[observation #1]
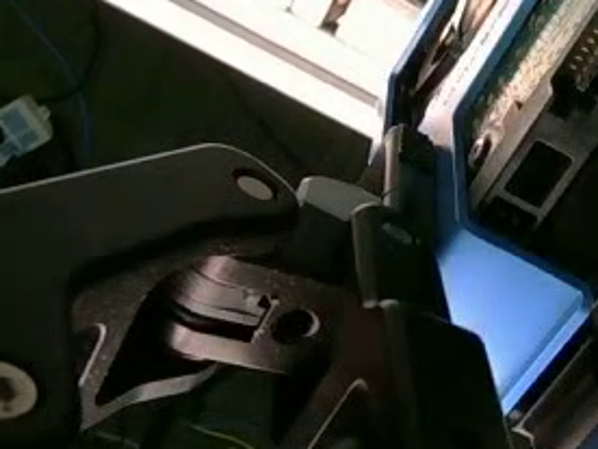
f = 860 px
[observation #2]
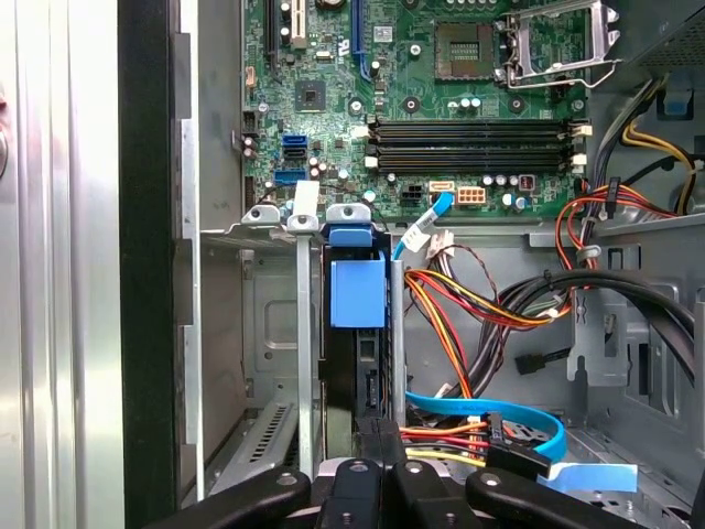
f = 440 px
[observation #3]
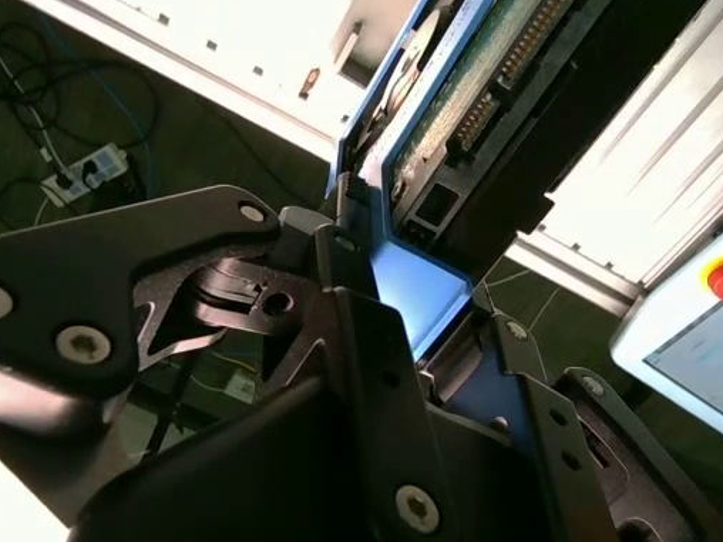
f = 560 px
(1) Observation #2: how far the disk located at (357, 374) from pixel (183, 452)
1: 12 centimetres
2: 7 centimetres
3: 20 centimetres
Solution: 2
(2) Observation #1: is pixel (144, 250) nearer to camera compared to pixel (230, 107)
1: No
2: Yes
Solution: 2
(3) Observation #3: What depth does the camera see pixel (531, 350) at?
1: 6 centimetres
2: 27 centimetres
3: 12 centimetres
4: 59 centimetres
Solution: 3
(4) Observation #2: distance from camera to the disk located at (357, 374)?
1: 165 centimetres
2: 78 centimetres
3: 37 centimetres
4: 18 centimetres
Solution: 4
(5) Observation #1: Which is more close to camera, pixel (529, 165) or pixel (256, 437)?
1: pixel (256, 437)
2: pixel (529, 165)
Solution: 2
